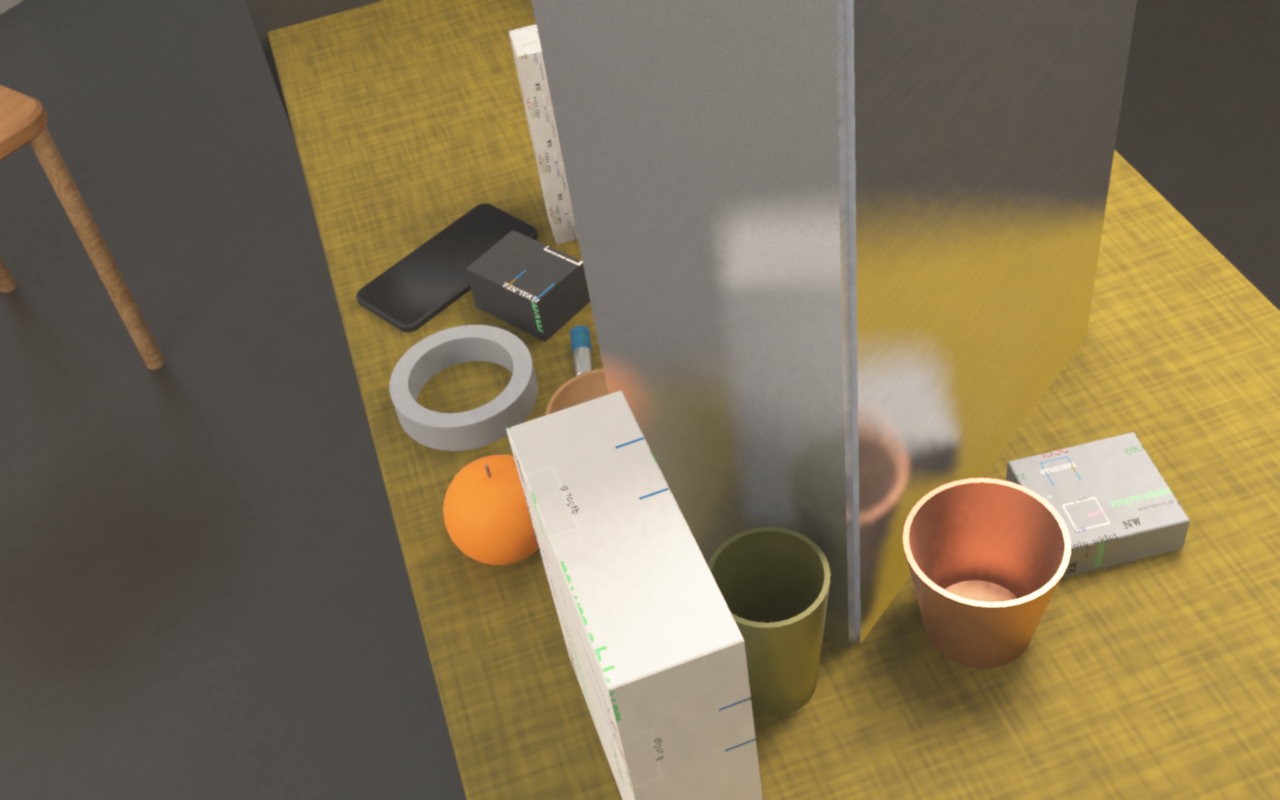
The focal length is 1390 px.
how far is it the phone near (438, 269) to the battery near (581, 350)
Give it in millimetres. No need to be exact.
164 millimeters

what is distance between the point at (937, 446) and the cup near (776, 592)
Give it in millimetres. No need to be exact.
125 millimeters

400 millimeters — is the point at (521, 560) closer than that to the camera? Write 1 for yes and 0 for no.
0

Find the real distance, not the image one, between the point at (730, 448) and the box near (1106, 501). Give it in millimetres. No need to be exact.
246 millimeters

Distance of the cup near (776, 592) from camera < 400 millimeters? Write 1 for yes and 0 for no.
0

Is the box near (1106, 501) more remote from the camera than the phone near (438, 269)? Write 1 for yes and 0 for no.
0

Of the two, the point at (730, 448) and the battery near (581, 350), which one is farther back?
the battery near (581, 350)

